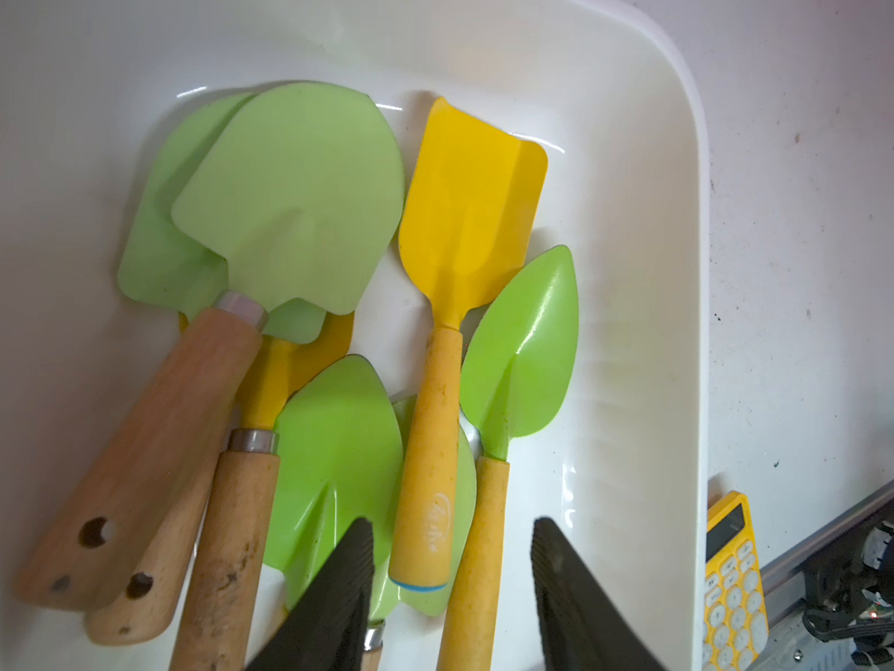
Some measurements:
Pushing a blind up over this picture from the bottom, which disappears first: the yellow handle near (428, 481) or the shovel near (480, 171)?
the yellow handle
If a banner gradually covered the image from the top down, which of the yellow handle or the shovel would be hidden first?
the shovel
